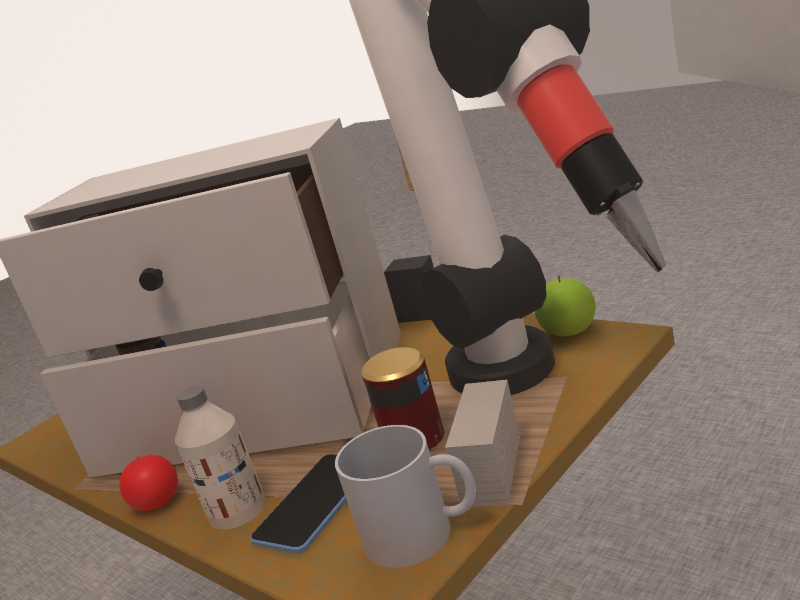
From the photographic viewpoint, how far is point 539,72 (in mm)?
734

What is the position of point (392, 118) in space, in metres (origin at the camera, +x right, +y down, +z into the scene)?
(-0.009, -0.215, 0.944)

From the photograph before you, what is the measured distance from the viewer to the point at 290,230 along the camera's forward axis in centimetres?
90.7

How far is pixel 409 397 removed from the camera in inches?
34.95

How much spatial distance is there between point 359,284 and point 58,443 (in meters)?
0.54

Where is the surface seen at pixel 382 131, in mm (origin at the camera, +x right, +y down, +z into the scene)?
(-141, -1360, 6432)

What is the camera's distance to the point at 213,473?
85.6cm

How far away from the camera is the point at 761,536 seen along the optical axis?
1.48 metres

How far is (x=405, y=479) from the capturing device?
724mm

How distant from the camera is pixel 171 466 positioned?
0.96m

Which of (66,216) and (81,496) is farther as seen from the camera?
(66,216)

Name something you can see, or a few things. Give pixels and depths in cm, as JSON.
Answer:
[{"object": "can", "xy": [403, 392], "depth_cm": 88.4}, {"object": "box", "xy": [408, 287], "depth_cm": 125.1}]

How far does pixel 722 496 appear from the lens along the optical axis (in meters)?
1.60

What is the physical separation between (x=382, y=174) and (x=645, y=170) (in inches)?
71.84

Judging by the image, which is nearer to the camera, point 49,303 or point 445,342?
point 49,303

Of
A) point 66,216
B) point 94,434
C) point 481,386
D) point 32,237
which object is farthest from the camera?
point 66,216

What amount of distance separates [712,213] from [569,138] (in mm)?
2506

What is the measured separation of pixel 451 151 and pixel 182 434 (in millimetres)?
439
